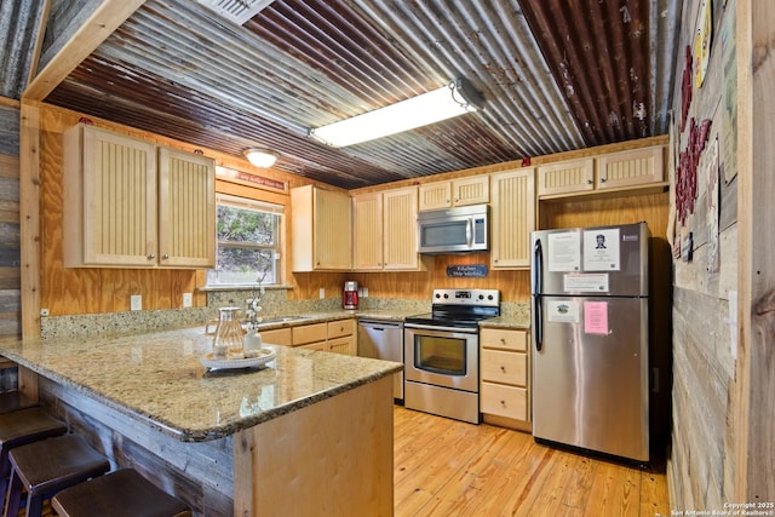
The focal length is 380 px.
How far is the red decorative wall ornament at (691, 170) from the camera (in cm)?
134.3
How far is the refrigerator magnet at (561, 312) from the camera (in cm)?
280.7
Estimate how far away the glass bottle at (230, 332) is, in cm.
152.1
